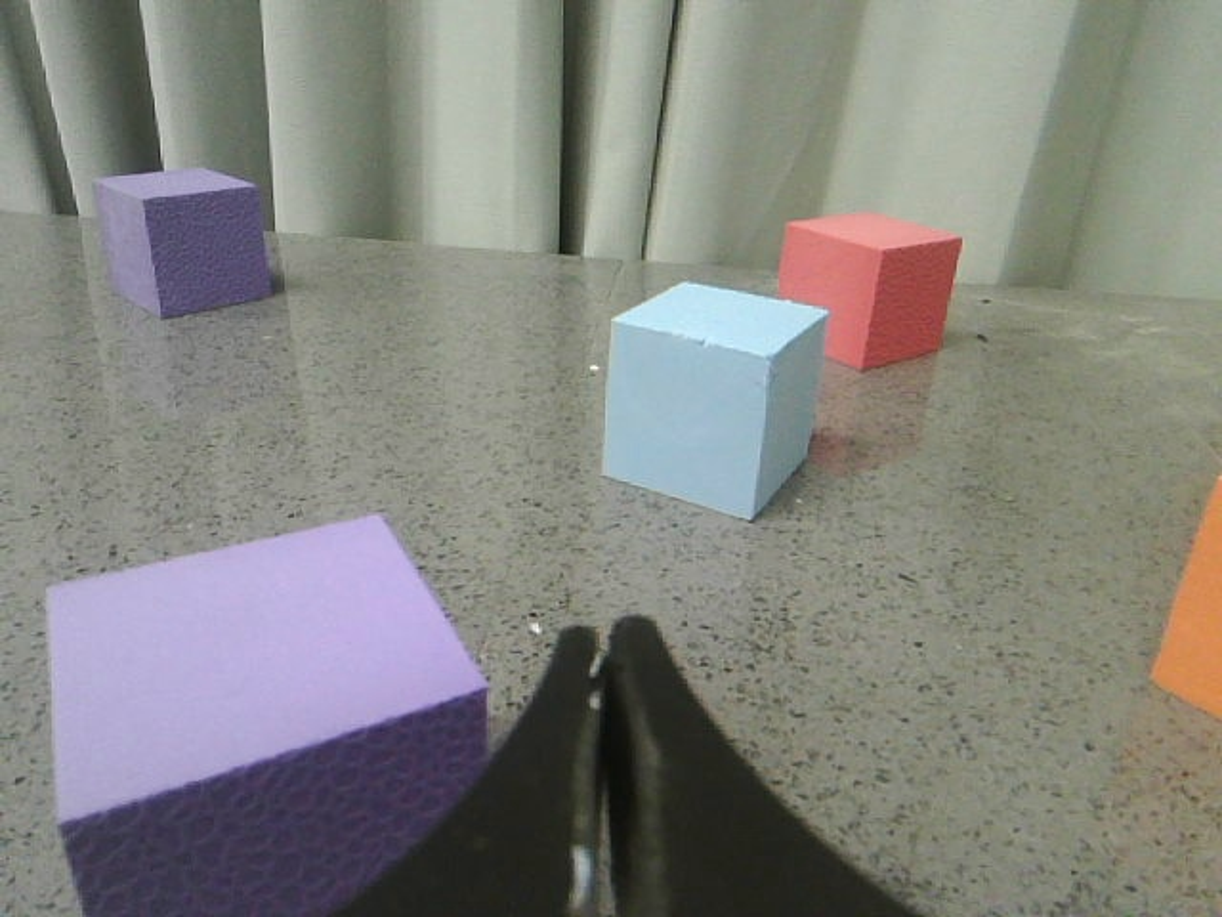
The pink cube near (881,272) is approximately 3.3 inches in width.
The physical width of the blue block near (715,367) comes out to 3.2 inches.
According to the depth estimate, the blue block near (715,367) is 12.2 inches from the camera.
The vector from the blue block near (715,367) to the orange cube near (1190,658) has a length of 6.0 inches.
